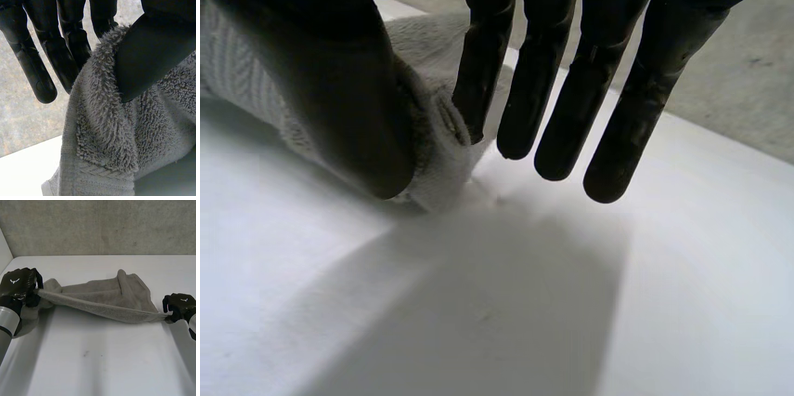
**Question:** How far is it from the spot at (5, 122) over to the spot at (34, 157), in millimeters?
**Answer:** 195 millimeters

**Question:** What depth would a depth sensor at the camera report for the spot at (118, 1), in millimeters?
**Answer:** 704 millimeters

**Question:** Check which of the spot at (34, 157) and the spot at (125, 2) is farther from the camera.
**Answer:** The spot at (125, 2)

**Question:** need distance the spot at (2, 59) to the spot at (125, 2)
Answer in millimeters.
**Answer:** 531 millimeters

**Question:** Say whether the spot at (2, 59) is located less than 360 millimeters from the camera that shot this.
**Answer:** Nope

**Question:** depth of the spot at (5, 122)
Answer in millimeters.
**Answer:** 650 millimeters

**Question:** What's the depth of the spot at (43, 117) in this frame, in millimeters?
**Answer:** 680 millimeters

**Question:** Give me the range from the camera to the spot at (5, 108). Answer in millimeters.
**Answer:** 646 millimeters

